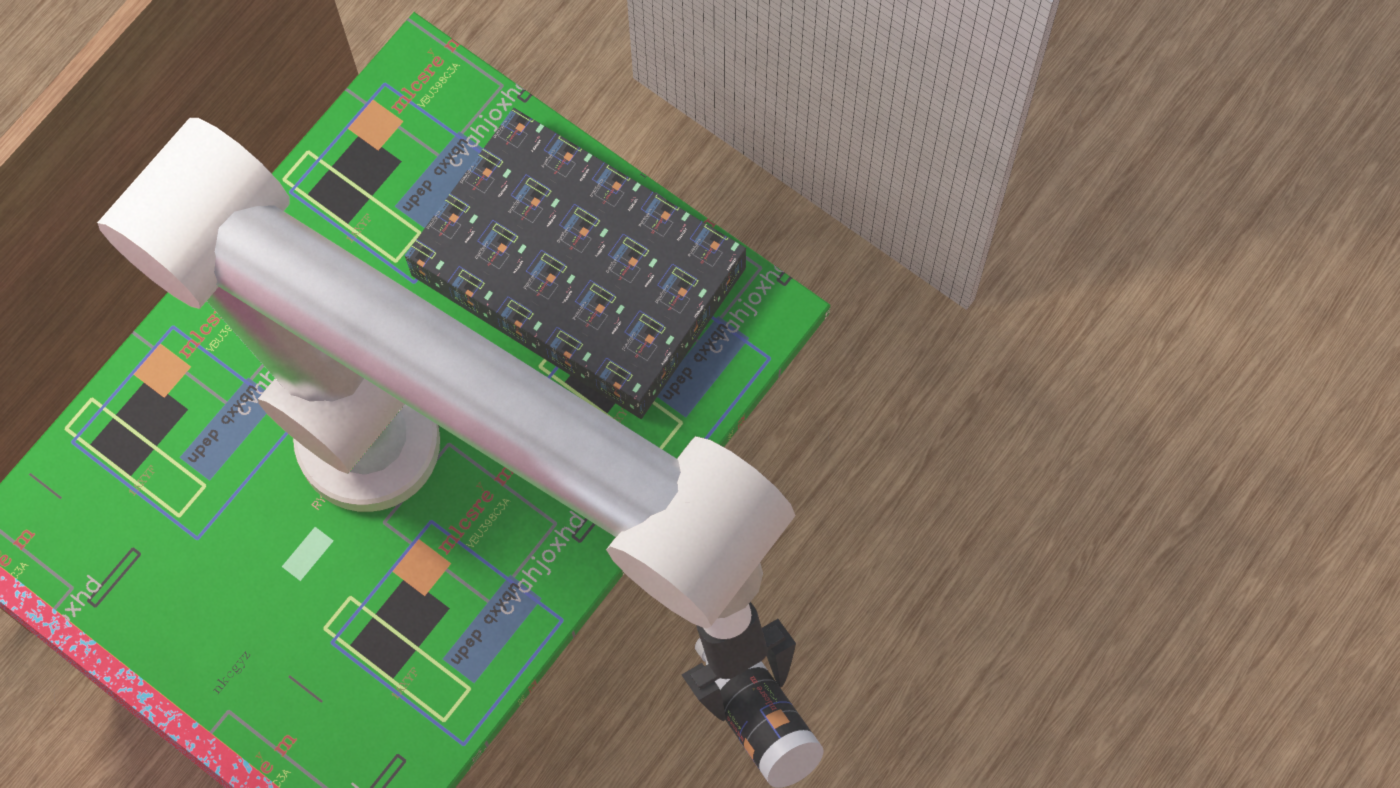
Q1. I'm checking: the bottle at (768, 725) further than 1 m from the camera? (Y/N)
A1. Y.

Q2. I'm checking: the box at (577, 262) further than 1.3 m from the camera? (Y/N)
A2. Y.

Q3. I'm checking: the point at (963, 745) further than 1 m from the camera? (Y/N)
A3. Y.

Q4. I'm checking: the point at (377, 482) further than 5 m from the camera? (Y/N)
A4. N.

